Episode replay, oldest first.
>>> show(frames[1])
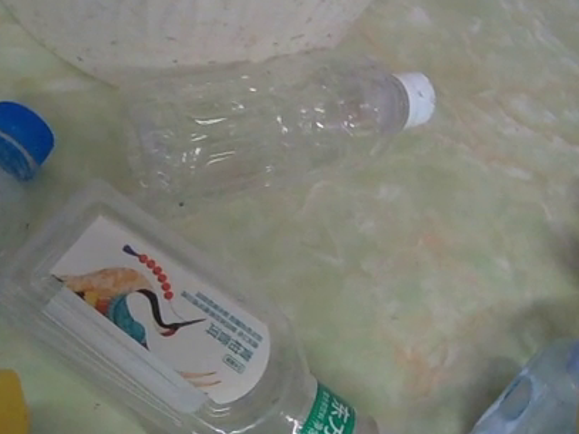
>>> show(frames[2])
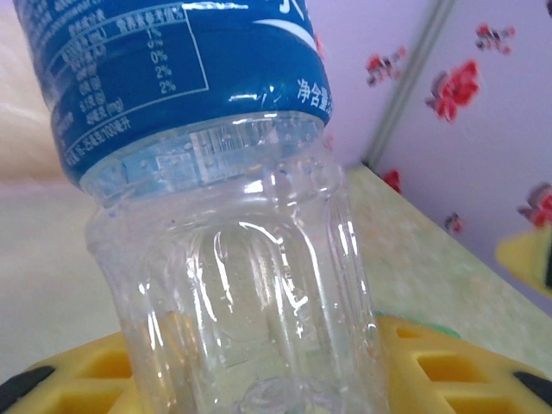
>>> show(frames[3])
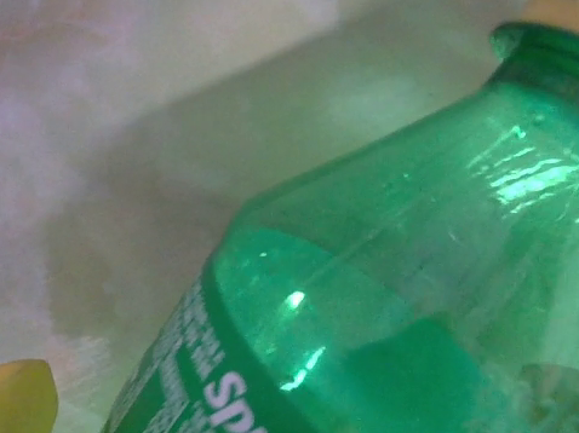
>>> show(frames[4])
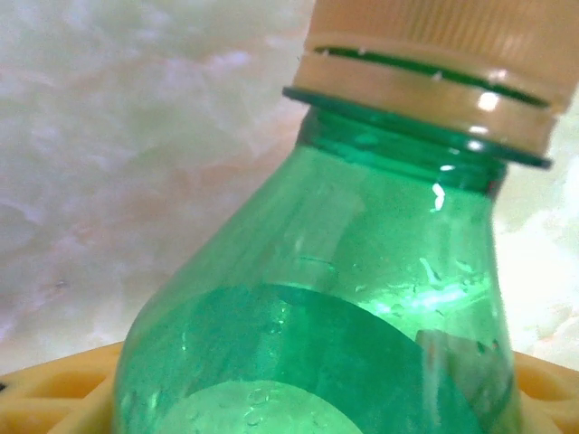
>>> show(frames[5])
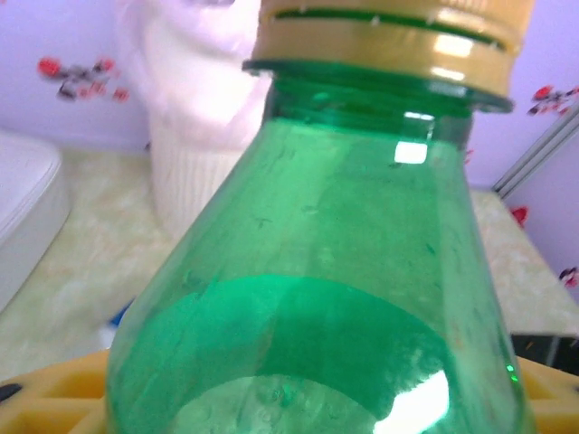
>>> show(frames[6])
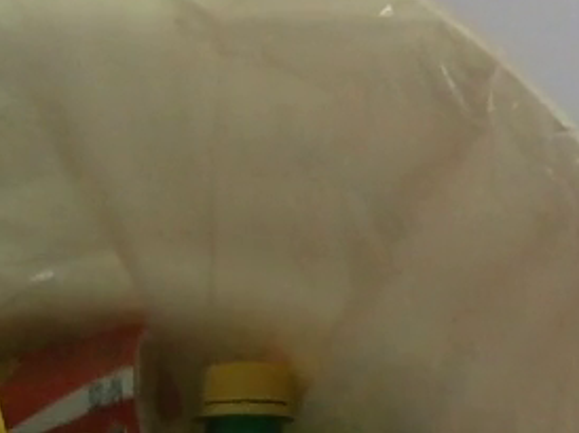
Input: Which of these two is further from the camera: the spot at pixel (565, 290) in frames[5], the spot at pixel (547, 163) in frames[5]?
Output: The spot at pixel (547, 163) in frames[5]
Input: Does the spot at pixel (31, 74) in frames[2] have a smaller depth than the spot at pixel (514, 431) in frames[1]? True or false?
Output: False
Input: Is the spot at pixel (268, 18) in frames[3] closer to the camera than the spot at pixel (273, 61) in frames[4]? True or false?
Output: True
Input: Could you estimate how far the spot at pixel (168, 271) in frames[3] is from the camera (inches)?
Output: 4.0 inches
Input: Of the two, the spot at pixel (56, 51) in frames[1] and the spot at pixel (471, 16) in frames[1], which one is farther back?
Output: The spot at pixel (471, 16) in frames[1]
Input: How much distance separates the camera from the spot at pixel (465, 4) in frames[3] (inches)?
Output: 3.4 inches
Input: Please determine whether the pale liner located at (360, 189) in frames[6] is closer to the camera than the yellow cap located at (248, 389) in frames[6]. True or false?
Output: True
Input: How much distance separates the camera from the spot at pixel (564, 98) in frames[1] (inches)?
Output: 16.0 inches
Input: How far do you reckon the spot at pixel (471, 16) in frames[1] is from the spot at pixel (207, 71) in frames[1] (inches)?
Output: 9.5 inches
